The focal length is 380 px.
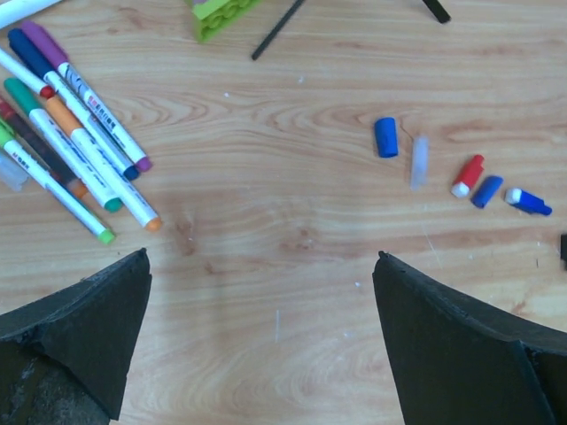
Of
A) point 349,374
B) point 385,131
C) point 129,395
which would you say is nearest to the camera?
point 129,395

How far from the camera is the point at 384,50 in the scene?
1.133ft

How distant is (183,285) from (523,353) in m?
0.241

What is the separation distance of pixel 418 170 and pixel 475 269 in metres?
0.097

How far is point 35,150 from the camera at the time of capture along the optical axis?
26.4cm

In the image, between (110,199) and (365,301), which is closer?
(110,199)

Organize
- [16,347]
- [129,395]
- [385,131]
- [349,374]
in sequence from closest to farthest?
[16,347]
[129,395]
[349,374]
[385,131]

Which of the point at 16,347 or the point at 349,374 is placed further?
the point at 349,374

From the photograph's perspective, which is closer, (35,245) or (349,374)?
(35,245)

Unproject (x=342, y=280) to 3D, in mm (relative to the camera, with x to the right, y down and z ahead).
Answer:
(46, 53, 302)

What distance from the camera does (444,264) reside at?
32.2cm

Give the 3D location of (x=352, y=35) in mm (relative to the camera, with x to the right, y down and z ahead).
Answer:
(60, -156, 341)

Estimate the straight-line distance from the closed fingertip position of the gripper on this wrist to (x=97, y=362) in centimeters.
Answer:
6.8

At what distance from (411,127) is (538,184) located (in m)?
0.130

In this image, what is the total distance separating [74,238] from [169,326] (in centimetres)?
9.3

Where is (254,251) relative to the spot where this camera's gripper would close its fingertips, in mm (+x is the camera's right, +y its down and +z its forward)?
(-14, 11, 143)

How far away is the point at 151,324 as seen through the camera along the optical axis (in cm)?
26.8

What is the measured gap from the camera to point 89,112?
0.902ft

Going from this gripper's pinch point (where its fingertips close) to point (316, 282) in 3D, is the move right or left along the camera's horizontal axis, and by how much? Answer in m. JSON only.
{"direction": "right", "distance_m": 0.034}

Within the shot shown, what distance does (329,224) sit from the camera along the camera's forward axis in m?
0.308

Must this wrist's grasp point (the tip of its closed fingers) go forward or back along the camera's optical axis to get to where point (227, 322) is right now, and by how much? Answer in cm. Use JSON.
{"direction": "forward", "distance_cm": 13.0}

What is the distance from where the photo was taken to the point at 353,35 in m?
0.341

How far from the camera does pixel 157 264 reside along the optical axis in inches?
10.85

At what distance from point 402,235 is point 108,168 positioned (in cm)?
23.4

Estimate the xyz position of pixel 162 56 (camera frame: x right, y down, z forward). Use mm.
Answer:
(-97, -125, 303)

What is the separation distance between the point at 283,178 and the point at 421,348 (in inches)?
8.41

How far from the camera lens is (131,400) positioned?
257 mm
